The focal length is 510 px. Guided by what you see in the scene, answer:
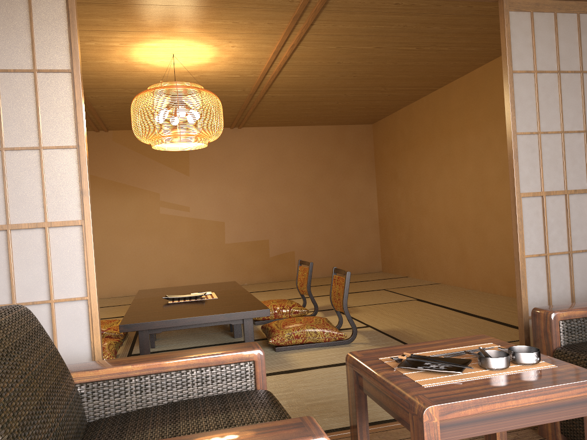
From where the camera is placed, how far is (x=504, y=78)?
2.43m

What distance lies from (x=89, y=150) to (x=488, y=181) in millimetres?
5559

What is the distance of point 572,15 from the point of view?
3.59 meters

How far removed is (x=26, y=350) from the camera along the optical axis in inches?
50.8

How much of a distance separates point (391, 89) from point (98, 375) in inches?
216

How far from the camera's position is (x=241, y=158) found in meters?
8.07

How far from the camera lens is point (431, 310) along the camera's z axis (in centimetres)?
490

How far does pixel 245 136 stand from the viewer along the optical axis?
26.5 ft

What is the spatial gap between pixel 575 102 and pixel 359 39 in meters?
1.82

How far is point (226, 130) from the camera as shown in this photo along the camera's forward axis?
8013mm

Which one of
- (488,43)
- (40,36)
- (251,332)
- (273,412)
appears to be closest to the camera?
(273,412)

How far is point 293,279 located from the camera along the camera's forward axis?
826 cm

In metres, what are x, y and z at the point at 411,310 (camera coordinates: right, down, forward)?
(1.16, 0.79, 5.00)

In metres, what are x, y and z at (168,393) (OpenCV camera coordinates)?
(-0.40, 0.53, 1.64)

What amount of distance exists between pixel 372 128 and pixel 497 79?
3.38 metres

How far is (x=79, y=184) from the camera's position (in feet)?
6.48

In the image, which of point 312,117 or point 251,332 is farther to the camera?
point 312,117

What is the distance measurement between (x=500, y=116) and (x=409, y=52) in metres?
1.22

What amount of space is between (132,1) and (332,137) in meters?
5.29

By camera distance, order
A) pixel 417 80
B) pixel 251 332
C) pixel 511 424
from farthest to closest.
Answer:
pixel 417 80, pixel 251 332, pixel 511 424

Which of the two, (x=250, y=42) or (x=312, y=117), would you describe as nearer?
(x=250, y=42)

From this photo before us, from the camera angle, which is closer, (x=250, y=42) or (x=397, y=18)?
(x=397, y=18)

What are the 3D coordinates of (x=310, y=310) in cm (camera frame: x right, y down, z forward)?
(18, 85, 538)
